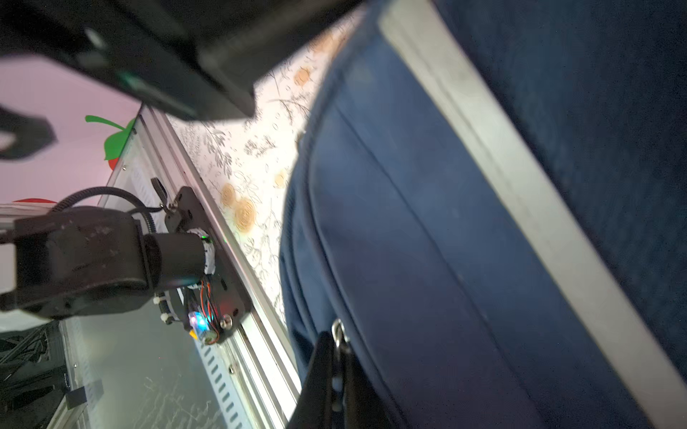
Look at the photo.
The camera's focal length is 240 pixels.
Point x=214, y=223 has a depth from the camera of 12.3 in.
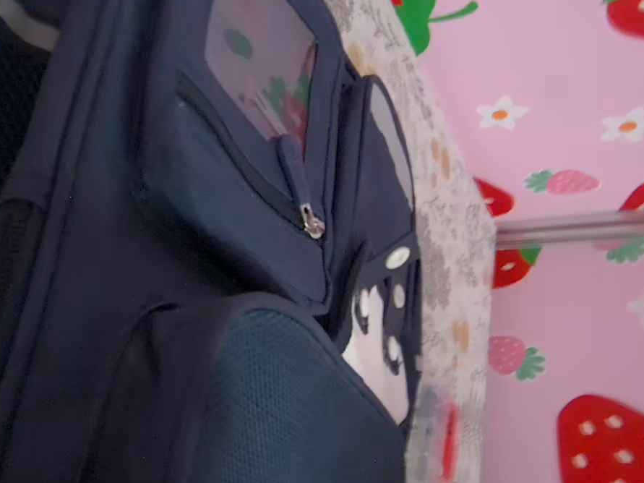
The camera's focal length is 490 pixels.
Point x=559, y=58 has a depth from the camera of 25.0 in.
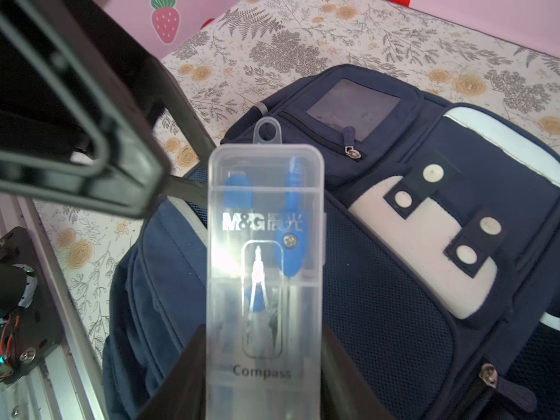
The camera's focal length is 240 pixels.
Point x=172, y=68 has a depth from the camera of 17.9 in.
